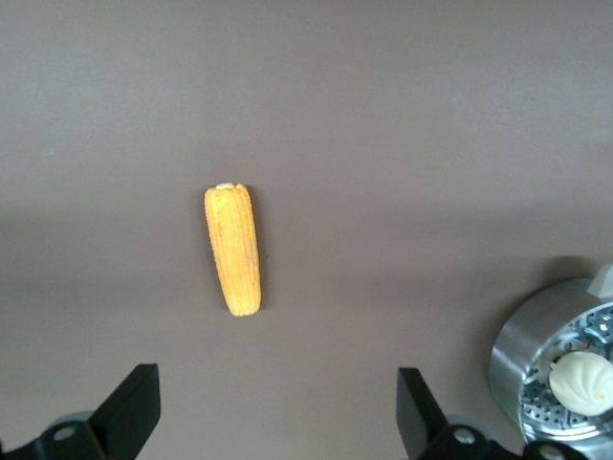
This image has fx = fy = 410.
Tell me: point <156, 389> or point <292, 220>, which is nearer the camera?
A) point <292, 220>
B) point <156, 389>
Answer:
B)
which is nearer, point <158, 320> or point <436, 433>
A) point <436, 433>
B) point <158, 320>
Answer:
A)
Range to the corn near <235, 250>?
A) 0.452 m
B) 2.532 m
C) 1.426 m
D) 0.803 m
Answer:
A)
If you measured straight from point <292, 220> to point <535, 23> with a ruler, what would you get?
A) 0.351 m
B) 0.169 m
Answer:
A)
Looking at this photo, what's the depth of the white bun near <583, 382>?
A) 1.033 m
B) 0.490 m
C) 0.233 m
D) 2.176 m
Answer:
B)
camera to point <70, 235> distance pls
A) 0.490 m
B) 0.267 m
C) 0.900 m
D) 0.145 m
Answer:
A)
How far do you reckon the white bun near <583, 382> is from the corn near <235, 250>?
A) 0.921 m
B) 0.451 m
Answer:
B)
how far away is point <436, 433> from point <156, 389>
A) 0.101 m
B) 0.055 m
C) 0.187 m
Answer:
A)
